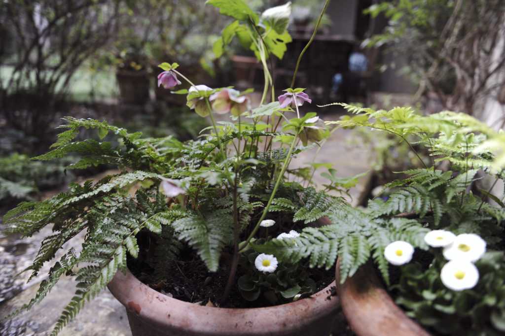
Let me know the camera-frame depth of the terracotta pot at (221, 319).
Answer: Looks like 64.8 cm.
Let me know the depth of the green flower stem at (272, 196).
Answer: Looks like 65.6 cm.
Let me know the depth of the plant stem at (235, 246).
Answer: Looks like 69.3 cm.
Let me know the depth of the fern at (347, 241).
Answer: Looks like 61.5 cm.
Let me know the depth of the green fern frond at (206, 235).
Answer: Looks like 63.3 cm.
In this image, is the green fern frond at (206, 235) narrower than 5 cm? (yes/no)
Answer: No
